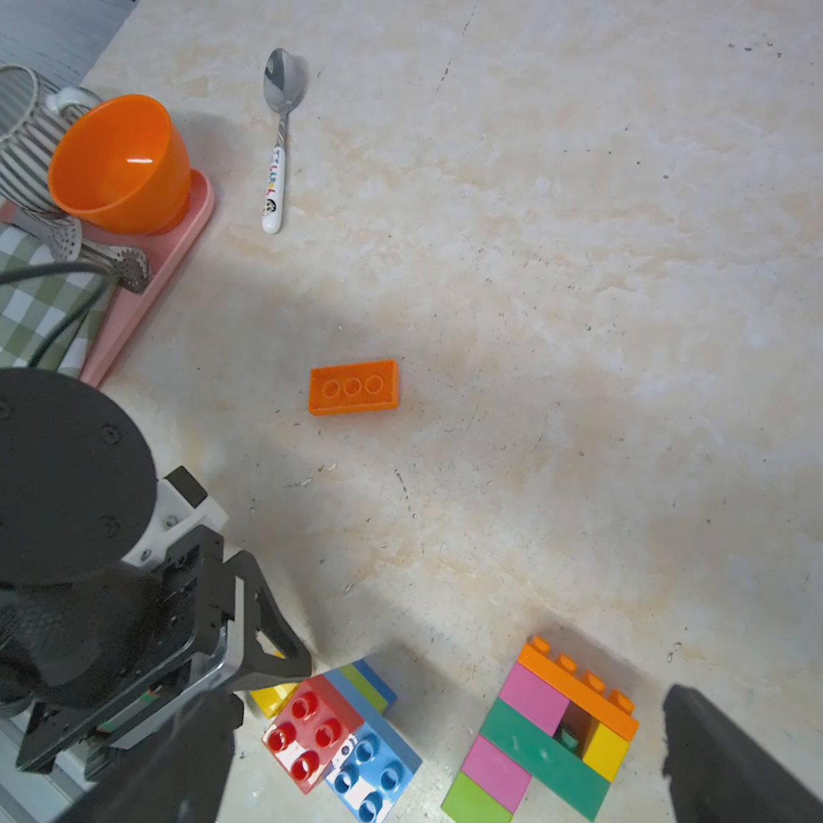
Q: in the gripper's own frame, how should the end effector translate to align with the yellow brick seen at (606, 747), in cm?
Depth aside, aligning with the yellow brick seen at (606, 747) needs a move of 7.4 cm to the right and 13.4 cm down.
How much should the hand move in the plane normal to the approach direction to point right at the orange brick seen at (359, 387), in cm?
In the gripper's frame, pointing the fingers straight at the orange brick seen at (359, 387) calls for a shift of 6.5 cm to the left and 2.7 cm down.
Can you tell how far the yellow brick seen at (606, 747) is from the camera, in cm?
The depth of the yellow brick seen at (606, 747) is 22.0 cm.
